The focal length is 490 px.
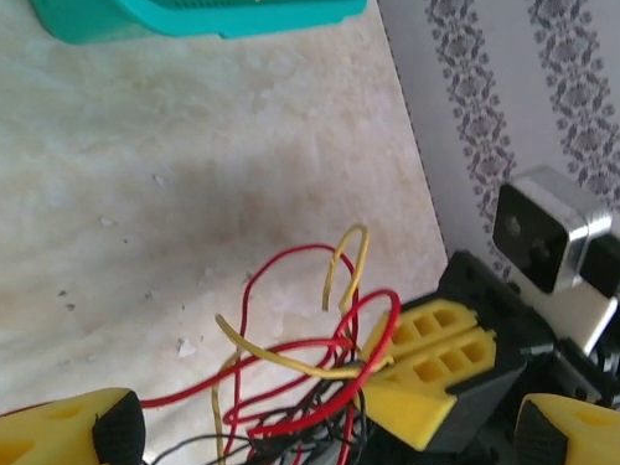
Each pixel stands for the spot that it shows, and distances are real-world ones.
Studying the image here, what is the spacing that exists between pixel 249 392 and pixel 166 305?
96mm

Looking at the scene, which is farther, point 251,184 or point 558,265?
point 251,184

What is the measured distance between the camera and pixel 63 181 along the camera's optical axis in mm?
285

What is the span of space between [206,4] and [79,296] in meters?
0.257

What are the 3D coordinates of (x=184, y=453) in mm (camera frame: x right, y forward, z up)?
(-80, 310, -141)

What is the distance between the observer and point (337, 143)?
0.524 metres

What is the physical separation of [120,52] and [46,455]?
31.9 cm

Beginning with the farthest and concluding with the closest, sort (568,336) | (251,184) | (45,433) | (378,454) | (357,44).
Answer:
1. (357,44)
2. (378,454)
3. (251,184)
4. (568,336)
5. (45,433)

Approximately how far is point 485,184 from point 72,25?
0.591 m

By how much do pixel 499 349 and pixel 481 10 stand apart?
0.606 m

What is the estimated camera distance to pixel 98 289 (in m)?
0.289

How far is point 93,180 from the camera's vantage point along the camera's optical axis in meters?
0.300

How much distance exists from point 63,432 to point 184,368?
26.1 cm

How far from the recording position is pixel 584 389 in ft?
0.664

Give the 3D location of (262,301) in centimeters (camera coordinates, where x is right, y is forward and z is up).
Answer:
(-3.8, 39.0, -5.5)

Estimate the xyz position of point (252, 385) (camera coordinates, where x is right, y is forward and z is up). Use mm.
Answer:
(-43, 366, -114)

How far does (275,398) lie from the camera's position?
1.263ft

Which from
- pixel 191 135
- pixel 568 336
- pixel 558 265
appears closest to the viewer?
pixel 558 265

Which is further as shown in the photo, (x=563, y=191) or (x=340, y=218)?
(x=340, y=218)

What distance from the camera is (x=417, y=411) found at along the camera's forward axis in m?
0.195

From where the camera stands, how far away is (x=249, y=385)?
364 millimetres

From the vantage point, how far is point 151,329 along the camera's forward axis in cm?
31.1

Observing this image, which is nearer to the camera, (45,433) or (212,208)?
(45,433)
